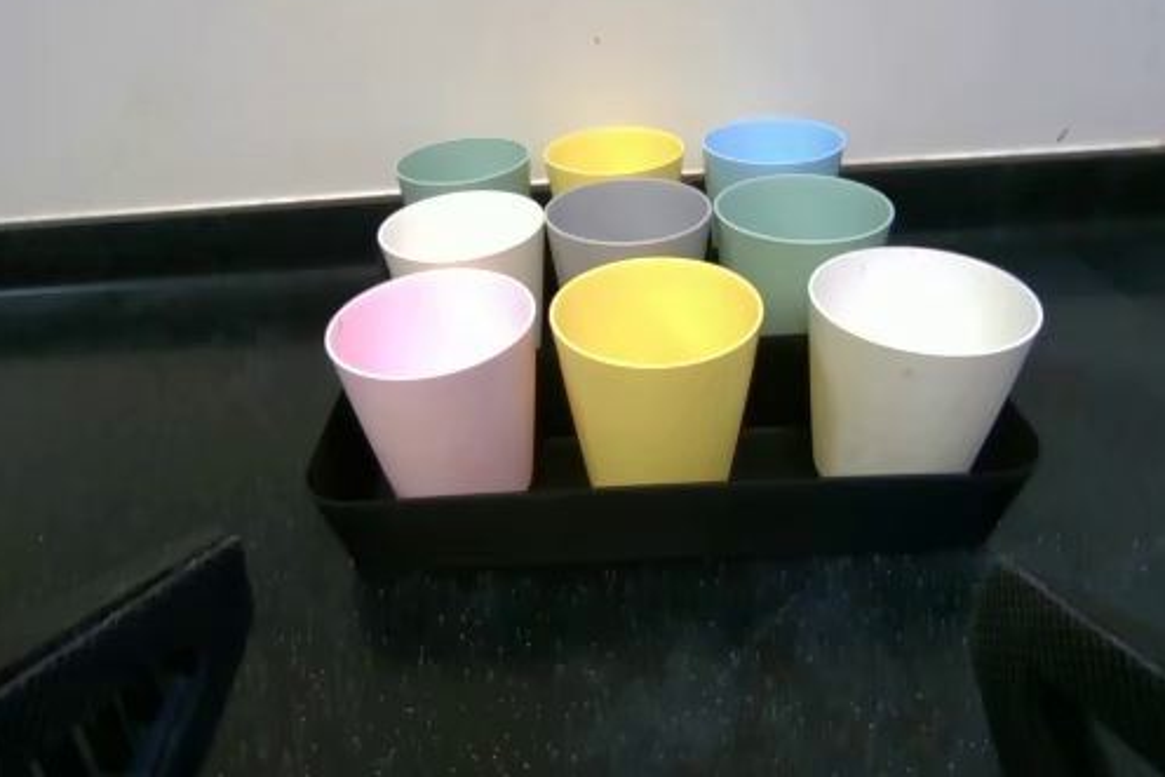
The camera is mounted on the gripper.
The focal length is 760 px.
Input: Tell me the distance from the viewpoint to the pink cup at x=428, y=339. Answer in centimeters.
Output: roughly 31 centimeters
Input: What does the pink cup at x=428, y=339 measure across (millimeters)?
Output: roughly 66 millimeters
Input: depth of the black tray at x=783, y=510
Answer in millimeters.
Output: roughly 266 millimeters
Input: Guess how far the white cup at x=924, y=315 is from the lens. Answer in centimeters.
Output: roughly 29 centimeters
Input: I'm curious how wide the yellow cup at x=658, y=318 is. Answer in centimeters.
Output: roughly 6 centimeters
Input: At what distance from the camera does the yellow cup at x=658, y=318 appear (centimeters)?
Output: roughly 30 centimeters
